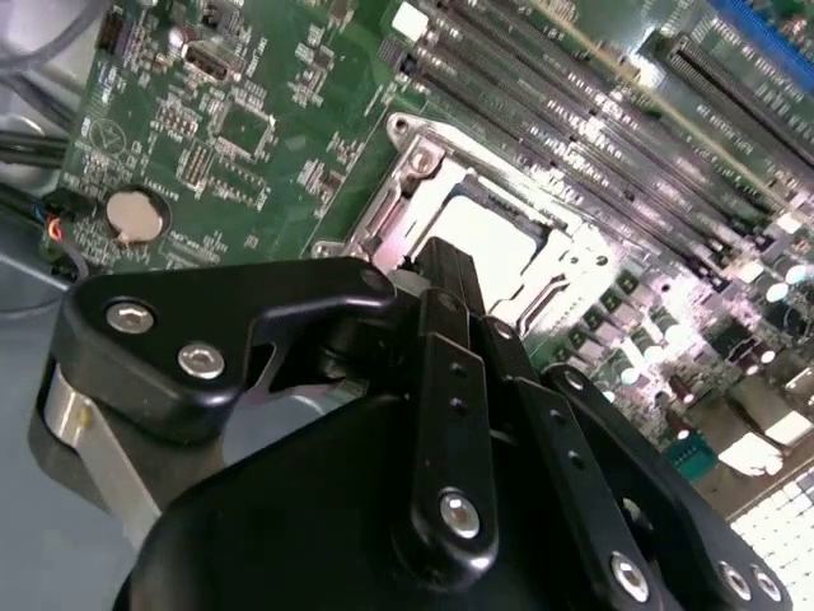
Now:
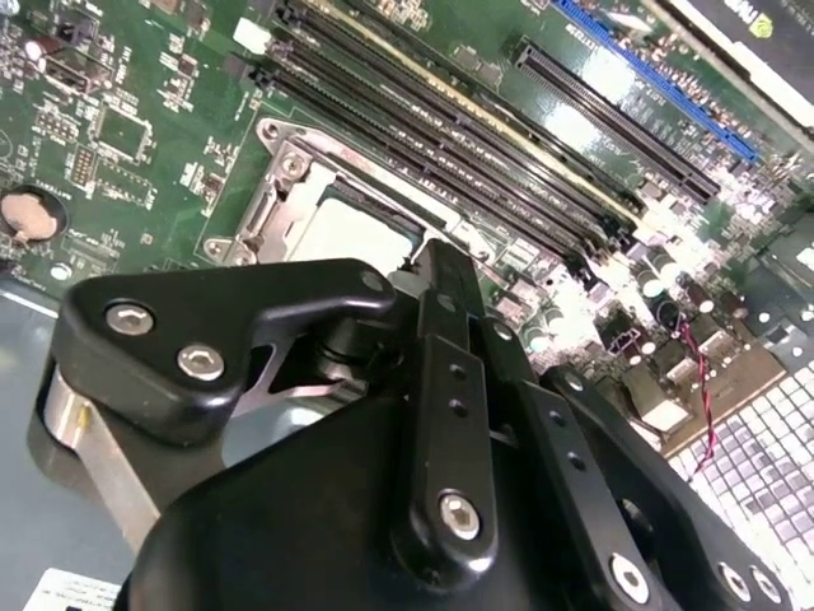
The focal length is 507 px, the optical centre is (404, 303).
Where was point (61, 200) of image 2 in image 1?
[168, 200]
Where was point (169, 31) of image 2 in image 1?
[310, 21]
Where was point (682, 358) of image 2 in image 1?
[800, 367]
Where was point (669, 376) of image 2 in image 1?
[788, 386]
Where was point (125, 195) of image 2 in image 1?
[236, 194]
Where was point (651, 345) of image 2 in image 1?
[771, 353]
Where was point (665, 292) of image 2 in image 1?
[784, 298]
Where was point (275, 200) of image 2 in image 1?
[398, 198]
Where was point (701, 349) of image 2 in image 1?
out of view
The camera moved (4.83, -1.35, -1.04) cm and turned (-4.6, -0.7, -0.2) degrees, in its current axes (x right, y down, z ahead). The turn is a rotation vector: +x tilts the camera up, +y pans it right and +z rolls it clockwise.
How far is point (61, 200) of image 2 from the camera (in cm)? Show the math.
Same point in image 1: (168, 200)
Lens distortion: small
With the camera's turn undone = (168, 200) rotated by (4.6, 0.7, 0.2) degrees = (171, 157)
Disparity in x = 171 − 61 = 110 px
Pixels from centre = 171 − 404 = -233 px
Depth = (focal length × move right − pixels from centre × move ahead) ÷ disparity = (507 × 4.83 − (-233) × (-1.04)) ÷ 110 = (2448.81 − 242.32) ÷ 110 = 2206.49 ÷ 110 = 20.1 cm
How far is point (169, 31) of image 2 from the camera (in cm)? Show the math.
Same point in image 1: (310, 21)
Lens distortion: small
With the camera's turn undone = (310, 21) rotated by (4.6, 0.7, 0.2) degrees = (313, -35)
Disparity in x = 313 − 169 = 144 px
Pixels from centre = 313 − 404 = -91 px
Depth = (focal length × move right − pixels from centre × move ahead) ÷ disparity = (507 × 4.83 − (-91) × (-1.04)) ÷ 144 = (2448.81 − 94.64) ÷ 144 = 2354.17 ÷ 144 = 16.3 cm
